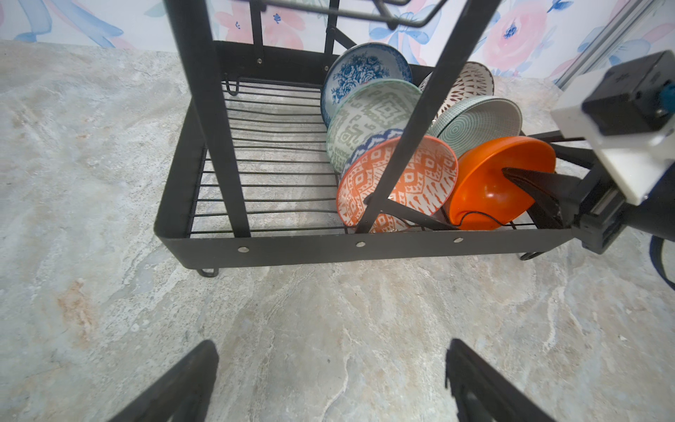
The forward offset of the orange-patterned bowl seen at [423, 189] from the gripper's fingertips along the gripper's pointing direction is 7.2in.
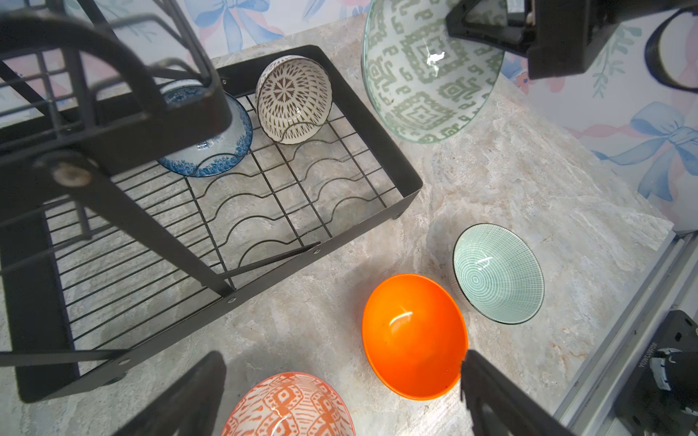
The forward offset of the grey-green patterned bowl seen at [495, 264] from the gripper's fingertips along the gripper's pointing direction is 8.2in.
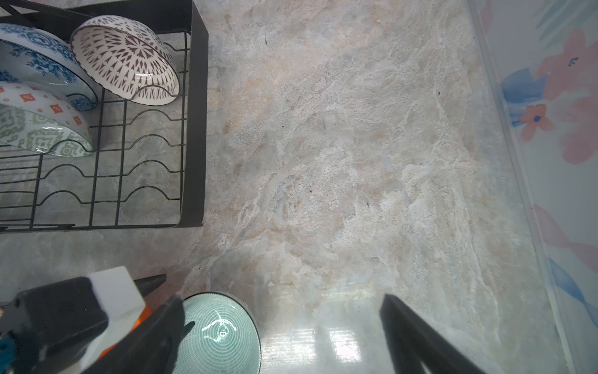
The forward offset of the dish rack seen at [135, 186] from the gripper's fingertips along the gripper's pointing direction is 8.7in.
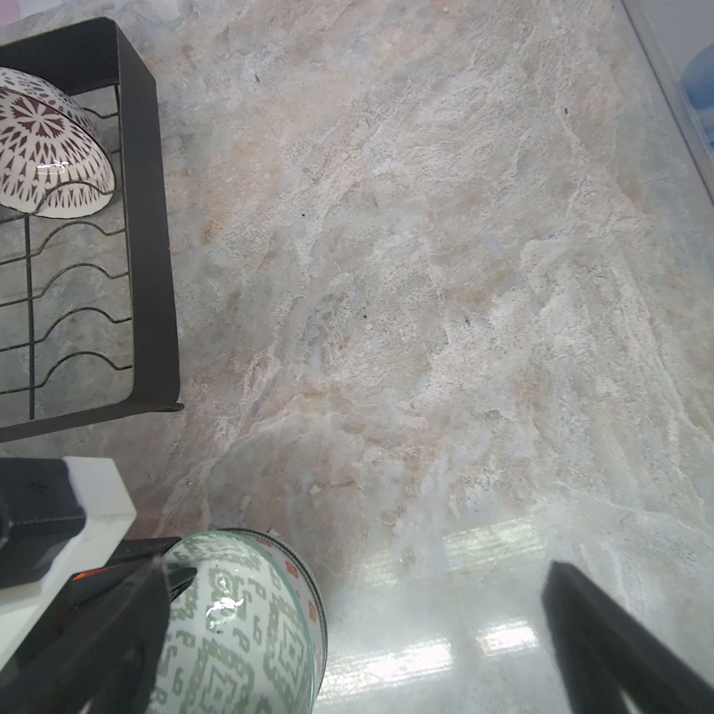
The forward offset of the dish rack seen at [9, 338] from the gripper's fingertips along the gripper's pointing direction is 10.2in.
